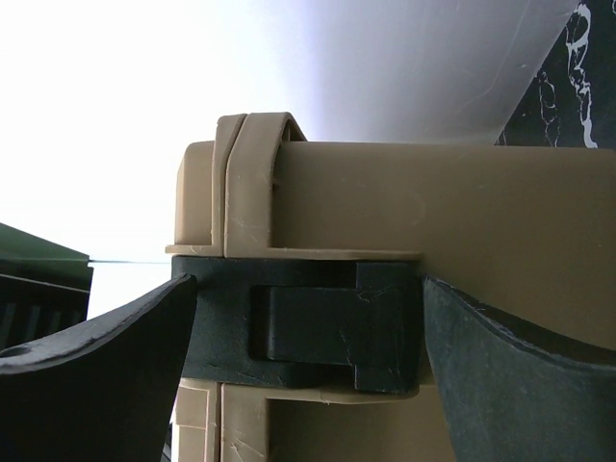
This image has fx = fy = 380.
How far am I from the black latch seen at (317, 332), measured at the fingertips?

19 millimeters

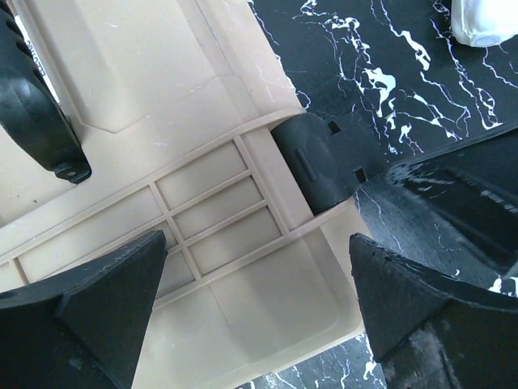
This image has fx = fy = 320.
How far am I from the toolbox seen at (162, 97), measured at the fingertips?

84 millimeters

